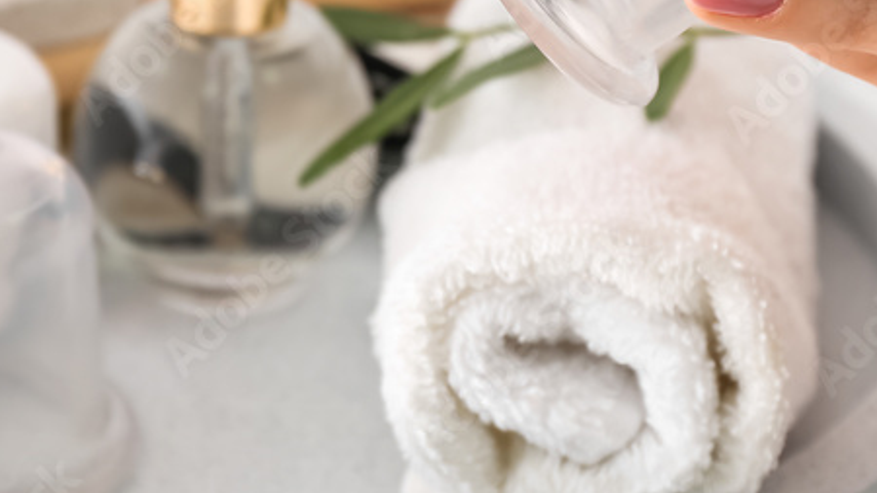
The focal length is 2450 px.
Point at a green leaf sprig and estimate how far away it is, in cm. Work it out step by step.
Pixel: (449, 76)
Edges: (308, 162), (722, 30)
Size in pixels = √((722 − 308)² + (162 − 30)²) = 435 px
Real size ≈ 8.6 cm
Depth = focal length × real size / size in pixels = 2450 × 8.6 / 435 = 48.4 cm
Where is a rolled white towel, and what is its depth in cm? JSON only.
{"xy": [597, 297], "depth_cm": 40.7}
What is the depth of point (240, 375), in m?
0.474
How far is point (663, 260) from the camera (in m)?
0.405
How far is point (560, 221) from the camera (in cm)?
41.1
